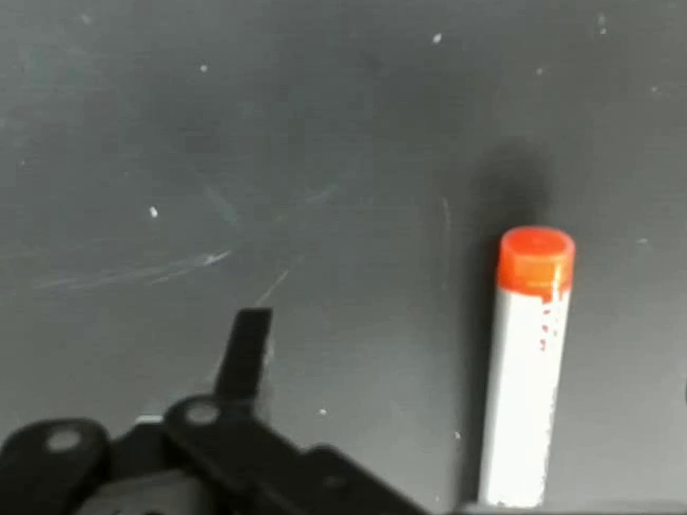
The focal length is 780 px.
Need depth of the marker at <531, 374> from the camera. Use cm. Use a full sentence.
Seen from the camera, the marker at <531, 374> lies at a depth of 18.2 centimetres.
Pixel <444, 499> is how far from the camera, in cm? Use a full sentence.
The distance from the camera to pixel <444, 499> is 22.3 centimetres.
Tell me by how much pixel <482, 470> is farther from the camera than pixel <464, 142>. Use cm. Use a full sentence.
Depth-wise, pixel <482, 470> exceeds pixel <464, 142> by 3.9 centimetres.
Which is nearer to the camera, would you say: pixel <530, 167> or pixel <280, 478>? Use a full sentence.
Of pixel <530, 167> and pixel <280, 478>, nearest the camera position is pixel <280, 478>.
Give me the range from the camera to pixel <133, 466>. Use cm. Use a full sentence.
From the viewpoint of this photo, pixel <133, 466> is 11.2 centimetres away.
How far is pixel <322, 304> from where the picture was taken, in cm? Use a full sentence.
Pixel <322, 304> has a depth from the camera of 18.5 centimetres.
